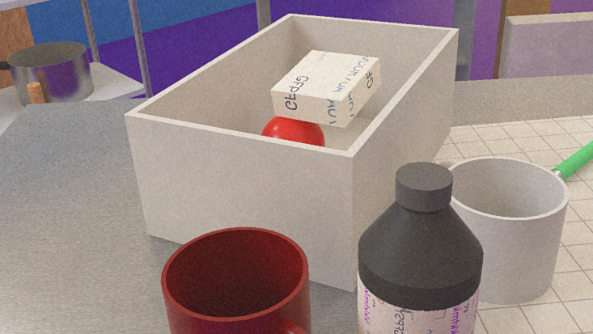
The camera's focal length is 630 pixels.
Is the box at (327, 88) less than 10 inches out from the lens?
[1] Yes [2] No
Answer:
2
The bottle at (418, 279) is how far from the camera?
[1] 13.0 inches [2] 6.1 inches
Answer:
1
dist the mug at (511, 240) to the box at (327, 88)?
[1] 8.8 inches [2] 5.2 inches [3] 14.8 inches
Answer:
1
